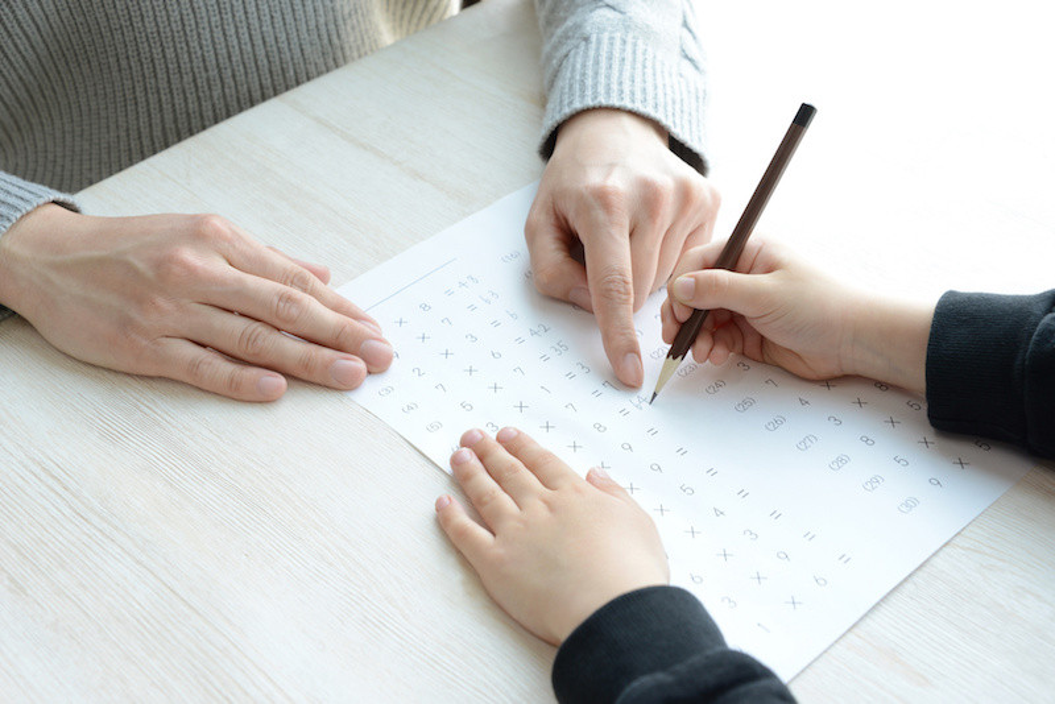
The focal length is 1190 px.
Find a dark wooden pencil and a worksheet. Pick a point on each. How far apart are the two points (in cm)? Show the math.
Dark wooden pencil: at (739, 237), depth ≈ 54.5 cm
Worksheet: at (689, 455), depth ≈ 50.2 cm
Offset across the image ≈ 10.0 cm
Depth offset = 54.5 − 50.2 = 4.3 cm
Distance = √(offset across the image² + depth offset²) = √(10.0² + 4.3²) = 10.9 cm
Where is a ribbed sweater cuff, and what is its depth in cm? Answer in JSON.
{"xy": [627, 90], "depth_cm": 62.8}
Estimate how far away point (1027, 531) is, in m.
0.474
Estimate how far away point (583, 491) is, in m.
0.479
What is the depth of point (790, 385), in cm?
53.3
